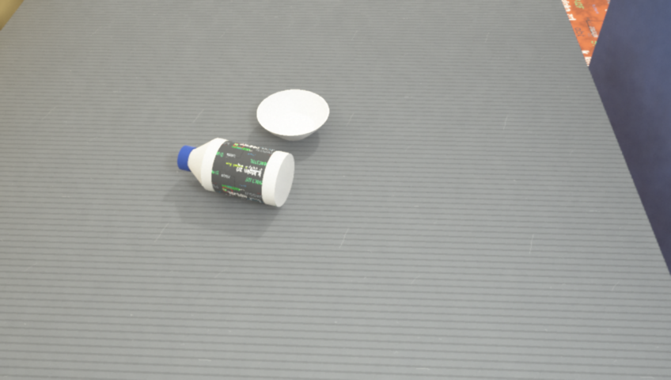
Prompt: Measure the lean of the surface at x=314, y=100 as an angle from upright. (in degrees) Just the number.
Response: 35

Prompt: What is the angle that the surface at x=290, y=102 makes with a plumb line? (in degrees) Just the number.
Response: 39

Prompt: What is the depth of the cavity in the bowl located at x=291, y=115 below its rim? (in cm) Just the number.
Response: 2.4

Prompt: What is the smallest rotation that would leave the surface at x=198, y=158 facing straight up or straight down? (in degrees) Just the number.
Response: 49

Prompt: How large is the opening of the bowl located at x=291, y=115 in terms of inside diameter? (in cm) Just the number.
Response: 9.1

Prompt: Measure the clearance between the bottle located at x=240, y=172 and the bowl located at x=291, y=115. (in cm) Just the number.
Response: 4.3

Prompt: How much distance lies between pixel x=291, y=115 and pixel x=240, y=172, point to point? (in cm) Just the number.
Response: 16.9

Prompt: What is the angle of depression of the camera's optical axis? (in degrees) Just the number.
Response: 46

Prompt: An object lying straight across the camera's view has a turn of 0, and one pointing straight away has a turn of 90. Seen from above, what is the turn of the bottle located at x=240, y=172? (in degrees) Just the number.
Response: 18

